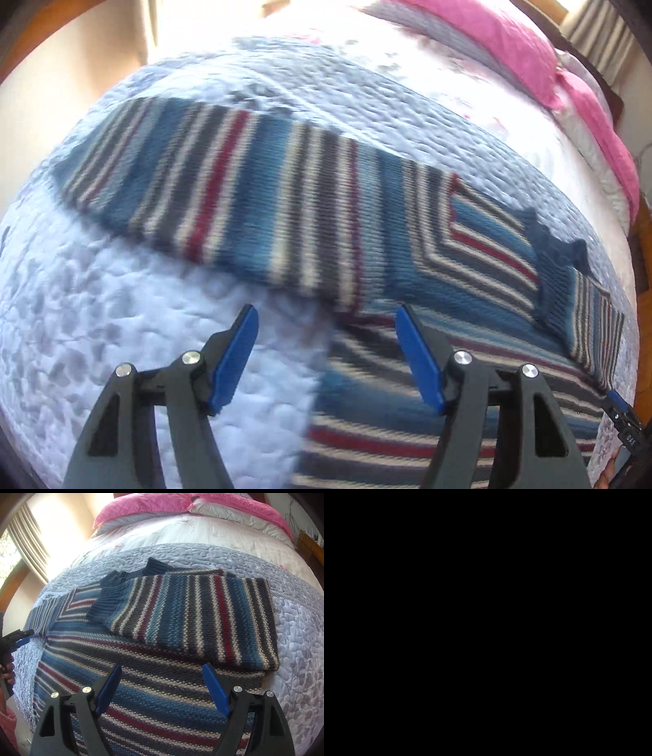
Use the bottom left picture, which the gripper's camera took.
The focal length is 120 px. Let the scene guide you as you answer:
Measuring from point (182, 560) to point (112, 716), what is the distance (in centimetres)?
33.7

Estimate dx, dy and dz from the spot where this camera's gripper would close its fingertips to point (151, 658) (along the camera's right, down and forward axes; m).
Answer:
(-0.015, 0.002, 0.040)

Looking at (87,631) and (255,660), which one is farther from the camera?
(87,631)

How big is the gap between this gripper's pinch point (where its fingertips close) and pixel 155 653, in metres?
0.044

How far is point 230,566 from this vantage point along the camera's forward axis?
0.740ft

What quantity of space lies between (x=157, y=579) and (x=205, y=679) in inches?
7.85

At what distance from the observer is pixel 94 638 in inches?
7.99

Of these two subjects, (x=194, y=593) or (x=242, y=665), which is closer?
(x=242, y=665)

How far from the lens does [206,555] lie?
0.254 m

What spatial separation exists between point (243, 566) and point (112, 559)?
15.47 inches

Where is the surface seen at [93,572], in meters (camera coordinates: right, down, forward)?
(-0.245, -0.208, 0.359)

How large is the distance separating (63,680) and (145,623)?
8.30 inches

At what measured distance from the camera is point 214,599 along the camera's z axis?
0.600 feet

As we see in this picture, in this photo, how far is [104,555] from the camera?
0.390 meters

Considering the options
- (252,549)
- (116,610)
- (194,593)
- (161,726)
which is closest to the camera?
(161,726)

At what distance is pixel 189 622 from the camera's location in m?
0.175

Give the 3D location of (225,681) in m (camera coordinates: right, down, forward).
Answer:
(0.048, 0.038, 0.080)

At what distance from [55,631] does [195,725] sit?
0.402 metres

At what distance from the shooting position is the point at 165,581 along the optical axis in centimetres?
22.2

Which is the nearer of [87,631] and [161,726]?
[161,726]

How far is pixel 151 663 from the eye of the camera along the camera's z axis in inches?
6.55

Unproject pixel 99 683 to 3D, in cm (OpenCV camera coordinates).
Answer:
(-4.6, 3.8, 7.7)

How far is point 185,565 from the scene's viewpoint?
0.254m

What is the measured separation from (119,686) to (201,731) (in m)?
0.126

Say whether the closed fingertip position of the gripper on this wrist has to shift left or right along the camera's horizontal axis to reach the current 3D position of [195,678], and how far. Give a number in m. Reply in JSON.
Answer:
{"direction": "right", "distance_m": 0.041}

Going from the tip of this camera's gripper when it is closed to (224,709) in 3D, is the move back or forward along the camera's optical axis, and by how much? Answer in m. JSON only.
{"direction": "back", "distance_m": 0.069}

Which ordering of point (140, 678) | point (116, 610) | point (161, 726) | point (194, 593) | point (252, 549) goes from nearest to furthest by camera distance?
point (161, 726)
point (140, 678)
point (194, 593)
point (116, 610)
point (252, 549)
